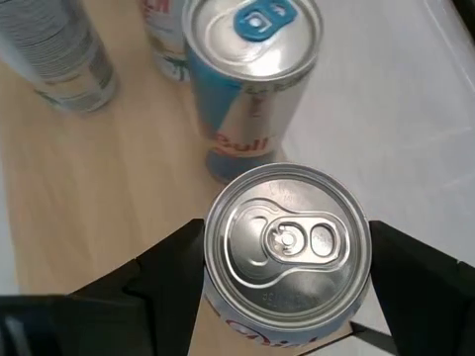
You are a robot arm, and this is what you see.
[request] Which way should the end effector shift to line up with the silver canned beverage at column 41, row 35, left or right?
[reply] left
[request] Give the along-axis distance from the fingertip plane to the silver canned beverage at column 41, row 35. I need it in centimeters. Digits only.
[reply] 8.6
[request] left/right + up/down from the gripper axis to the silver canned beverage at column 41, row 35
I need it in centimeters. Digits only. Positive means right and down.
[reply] [-12.4, -6.9]
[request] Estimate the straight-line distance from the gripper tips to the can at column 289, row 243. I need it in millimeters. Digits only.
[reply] 9
